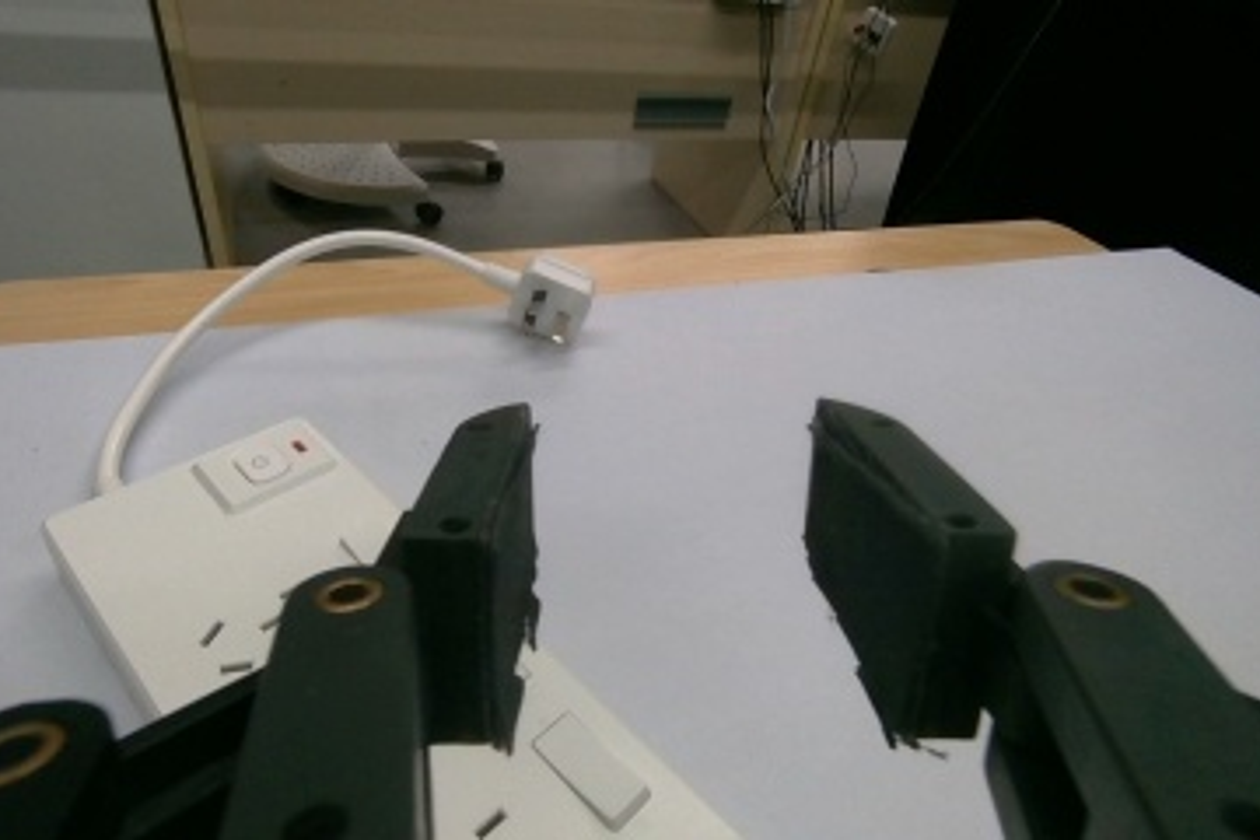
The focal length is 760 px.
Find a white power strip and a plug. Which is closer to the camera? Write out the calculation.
White power strip: pixel (183, 551), depth: about 22.3 cm
Plug: pixel (554, 288), depth: about 35.6 cm
Depths: 22.3 < 35.6
Answer: white power strip
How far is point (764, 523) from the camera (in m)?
0.30
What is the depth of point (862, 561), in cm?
8.8
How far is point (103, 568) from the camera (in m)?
0.21
